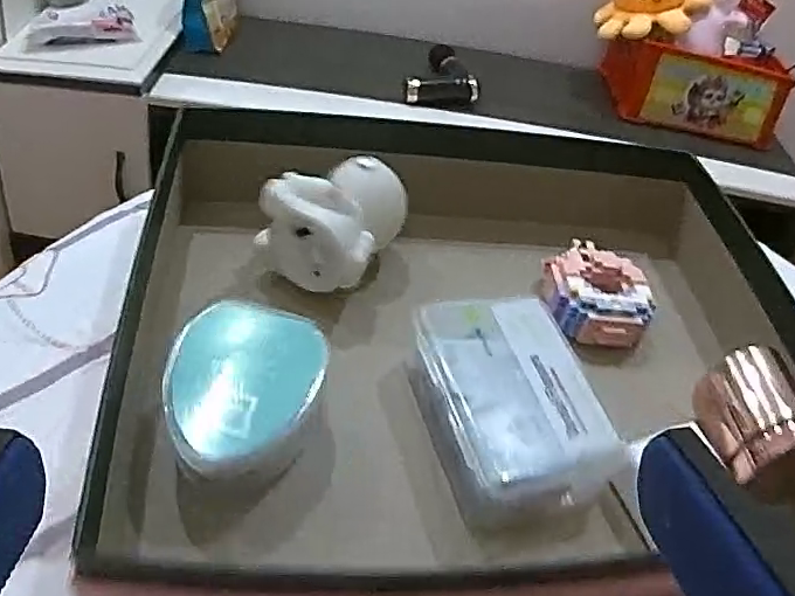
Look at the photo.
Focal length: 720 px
Prompt: If the white figurine rolls and bumps the rose-gold cylinder at (762, 411), does the rose-gold cylinder at (762, 411) get pushed right or left as the camera sees it?
Response: right

Prompt: If the wrist camera were aimed at the rose-gold cylinder at (762, 411), which way should it pan to aim at the pink block model, right or left?
Response: left

Prompt: If the pink block model slid steadily rightward across the picture while the white figurine stayed put, would their side-to-side gap shrink at first?
Response: no

